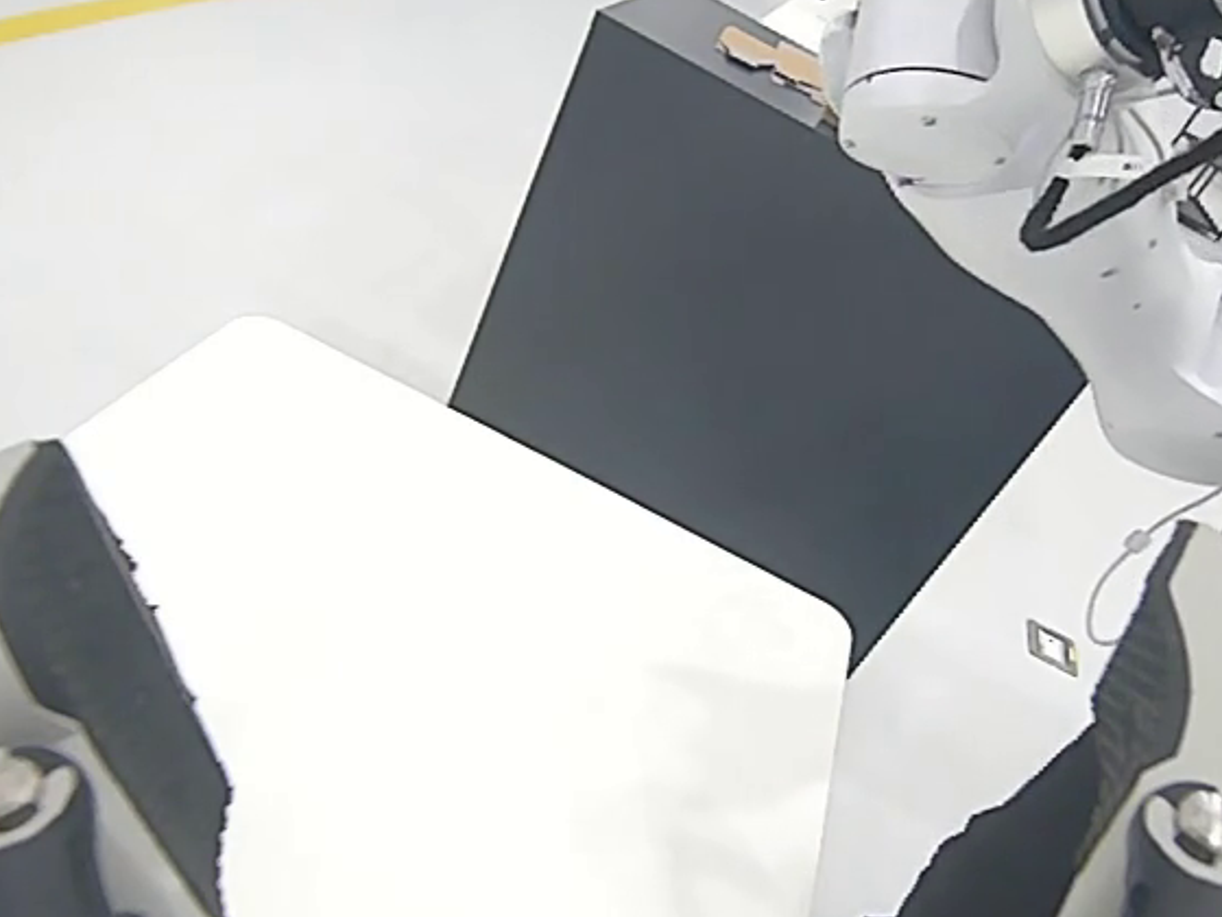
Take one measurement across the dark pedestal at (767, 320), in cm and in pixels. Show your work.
Real size ≈ 71.1 cm
Endpoints: (537, 171), (1010, 477)
Size in the image = √((1010 − 537)² + (477 − 171)²) = 563 px
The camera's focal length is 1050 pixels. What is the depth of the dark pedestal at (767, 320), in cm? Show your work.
Distance from the camera = focal length × real size ÷ size in the image = 1050 × 71.1 ÷ 563 = 132.6 cm
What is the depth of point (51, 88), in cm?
226.6
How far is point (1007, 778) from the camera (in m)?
1.856
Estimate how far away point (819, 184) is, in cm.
121.2
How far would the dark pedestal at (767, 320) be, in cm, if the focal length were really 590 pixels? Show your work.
Distance from the camera = focal length × real size ÷ size in the image = 590 × 71.1 ÷ 563 = 74.5 cm
